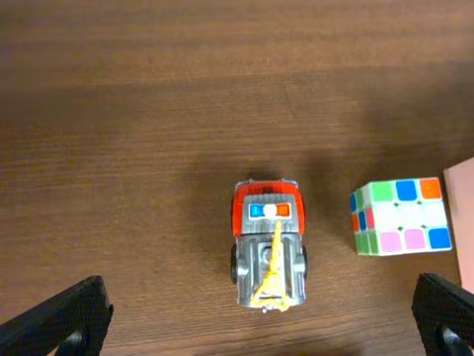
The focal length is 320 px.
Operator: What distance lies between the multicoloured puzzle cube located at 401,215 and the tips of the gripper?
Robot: Roughly 18.3cm.
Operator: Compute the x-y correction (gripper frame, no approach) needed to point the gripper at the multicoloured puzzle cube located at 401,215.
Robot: Right 10.5cm / down 6.0cm.
